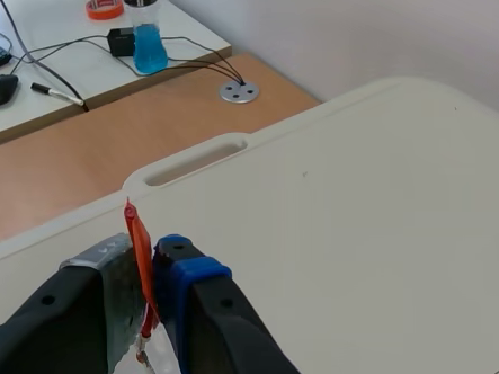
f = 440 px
1. length the blue liquid please
Round it.
9 centimeters.
2. Can the hand, opened 14 centimeters, get around the blue liquid? (yes/no)
Yes.
